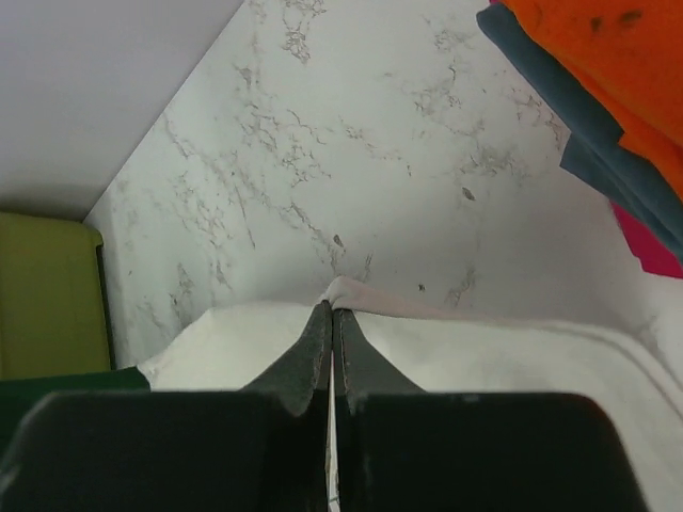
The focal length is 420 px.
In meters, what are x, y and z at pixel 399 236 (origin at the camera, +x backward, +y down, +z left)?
(-0.347, -0.017, -0.050)

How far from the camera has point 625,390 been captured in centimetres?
24.3

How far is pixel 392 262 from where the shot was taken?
351 mm

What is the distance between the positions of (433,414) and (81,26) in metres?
0.57

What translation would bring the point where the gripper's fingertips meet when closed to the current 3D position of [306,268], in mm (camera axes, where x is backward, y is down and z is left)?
(-265, -10, 30)

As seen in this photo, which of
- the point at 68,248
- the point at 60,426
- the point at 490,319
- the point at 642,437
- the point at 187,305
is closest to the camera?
the point at 60,426

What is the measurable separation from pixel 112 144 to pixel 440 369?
59.1 centimetres

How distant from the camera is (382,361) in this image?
0.09 metres

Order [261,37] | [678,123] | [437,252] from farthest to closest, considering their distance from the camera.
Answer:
[261,37] → [437,252] → [678,123]

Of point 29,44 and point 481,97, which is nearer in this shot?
point 481,97

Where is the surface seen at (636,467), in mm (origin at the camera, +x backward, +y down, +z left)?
(-238, 121, -171)

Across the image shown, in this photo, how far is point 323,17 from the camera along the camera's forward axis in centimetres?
40.3

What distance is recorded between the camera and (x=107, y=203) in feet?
2.36

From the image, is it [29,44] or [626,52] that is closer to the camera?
[626,52]

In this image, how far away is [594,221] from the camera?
25.7cm

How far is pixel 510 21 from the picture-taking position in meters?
0.20

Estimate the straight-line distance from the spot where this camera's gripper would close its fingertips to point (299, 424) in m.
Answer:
0.10

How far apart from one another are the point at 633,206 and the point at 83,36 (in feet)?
1.80

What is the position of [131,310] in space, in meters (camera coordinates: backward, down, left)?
(-0.655, 0.085, 0.328)

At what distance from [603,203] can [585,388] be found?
11.5 cm

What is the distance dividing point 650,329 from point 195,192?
1.617 feet

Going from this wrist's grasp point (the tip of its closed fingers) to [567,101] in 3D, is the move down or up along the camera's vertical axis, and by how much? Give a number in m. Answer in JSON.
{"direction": "up", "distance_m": 0.091}

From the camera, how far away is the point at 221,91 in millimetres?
509

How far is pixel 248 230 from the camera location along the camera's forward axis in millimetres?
472

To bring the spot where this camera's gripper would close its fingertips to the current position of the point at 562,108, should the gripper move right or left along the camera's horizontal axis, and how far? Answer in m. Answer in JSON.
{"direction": "right", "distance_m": 0.105}

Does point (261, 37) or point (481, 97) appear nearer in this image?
point (481, 97)

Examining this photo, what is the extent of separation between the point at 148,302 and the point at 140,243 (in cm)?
9.3
